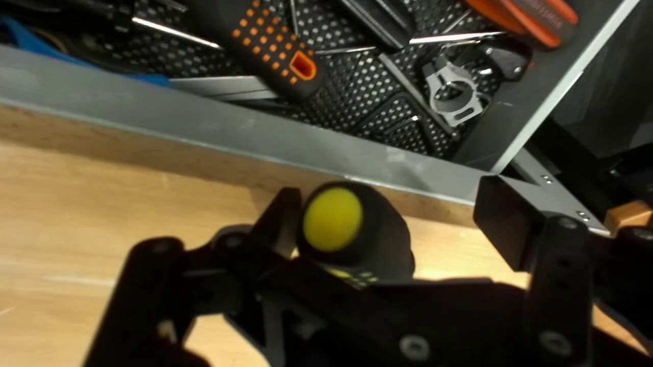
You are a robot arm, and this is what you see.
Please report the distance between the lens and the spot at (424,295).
It's about 87mm away.
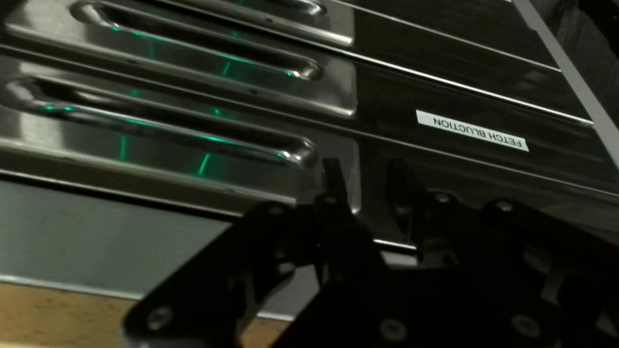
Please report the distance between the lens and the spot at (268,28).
It's about 265mm away.
